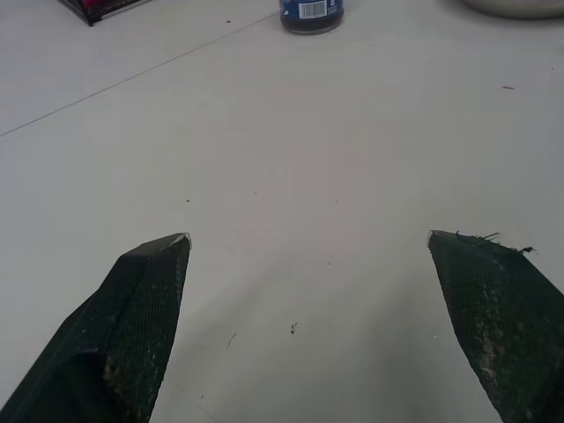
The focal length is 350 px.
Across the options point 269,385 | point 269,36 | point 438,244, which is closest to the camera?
point 438,244

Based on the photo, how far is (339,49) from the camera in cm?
28.1

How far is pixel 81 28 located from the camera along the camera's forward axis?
1.243 feet

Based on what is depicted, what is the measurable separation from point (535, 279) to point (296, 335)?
0.290 ft

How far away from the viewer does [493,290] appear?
71 millimetres

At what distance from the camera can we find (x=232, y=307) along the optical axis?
0.476 ft

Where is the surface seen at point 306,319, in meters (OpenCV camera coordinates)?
(0.010, 0.042, 0.139)

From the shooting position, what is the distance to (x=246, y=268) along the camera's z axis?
156 mm

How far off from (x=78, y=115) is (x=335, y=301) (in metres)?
0.243

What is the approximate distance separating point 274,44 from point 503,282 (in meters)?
0.286

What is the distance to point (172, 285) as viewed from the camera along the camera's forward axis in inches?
3.43

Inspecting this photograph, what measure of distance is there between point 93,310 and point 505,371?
8.0 cm

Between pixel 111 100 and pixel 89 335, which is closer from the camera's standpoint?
pixel 89 335

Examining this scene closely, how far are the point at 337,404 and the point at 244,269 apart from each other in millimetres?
67

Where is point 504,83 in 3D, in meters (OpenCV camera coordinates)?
(0.148, -0.087, 0.228)

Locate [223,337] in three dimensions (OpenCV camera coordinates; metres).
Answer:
(-0.023, 0.049, 0.136)

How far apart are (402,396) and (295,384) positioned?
3.7 centimetres

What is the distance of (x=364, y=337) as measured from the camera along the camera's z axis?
0.128 m

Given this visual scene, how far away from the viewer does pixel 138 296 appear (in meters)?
0.068

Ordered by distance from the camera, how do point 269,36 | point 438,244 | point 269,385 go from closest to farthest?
point 438,244 < point 269,385 < point 269,36

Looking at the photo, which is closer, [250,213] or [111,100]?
[250,213]

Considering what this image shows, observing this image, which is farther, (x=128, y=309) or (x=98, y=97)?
(x=98, y=97)

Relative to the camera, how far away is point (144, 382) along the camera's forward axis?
0.068 m
